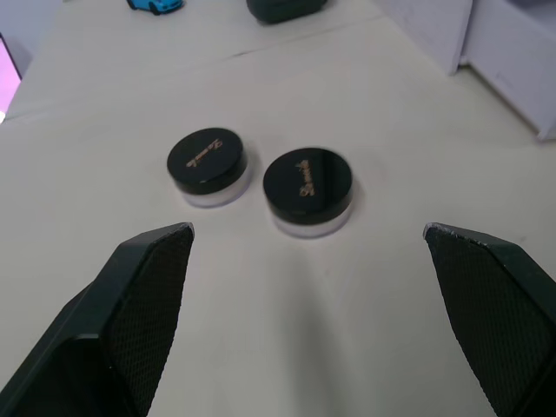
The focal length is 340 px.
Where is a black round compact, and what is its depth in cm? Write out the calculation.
Pixel: (307, 182)
Edge pixels: (307, 148), (307, 237)
Span in the image = 237 - 148 = 89 px
Actual span: about 5.5 cm
Distance = focal length * actual span / span in the image = 340 * 5.5 / 89 = 21.0 cm
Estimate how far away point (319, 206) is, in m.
0.182
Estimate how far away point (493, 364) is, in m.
0.070
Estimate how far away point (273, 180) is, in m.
0.198
